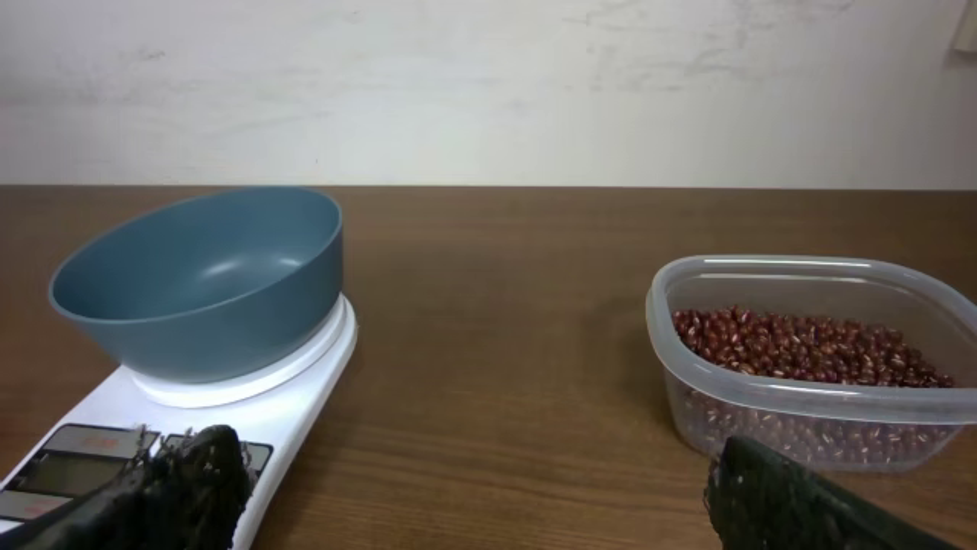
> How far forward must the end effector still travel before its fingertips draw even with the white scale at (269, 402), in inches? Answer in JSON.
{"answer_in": 7}
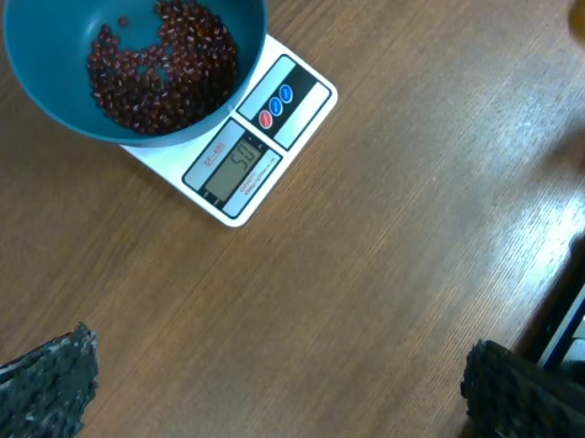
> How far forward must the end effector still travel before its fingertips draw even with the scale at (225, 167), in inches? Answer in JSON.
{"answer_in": 10}
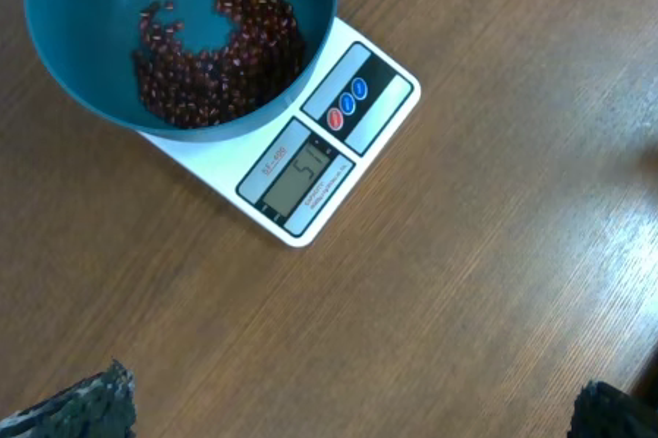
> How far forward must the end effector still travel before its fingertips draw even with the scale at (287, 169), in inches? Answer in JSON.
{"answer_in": 10}
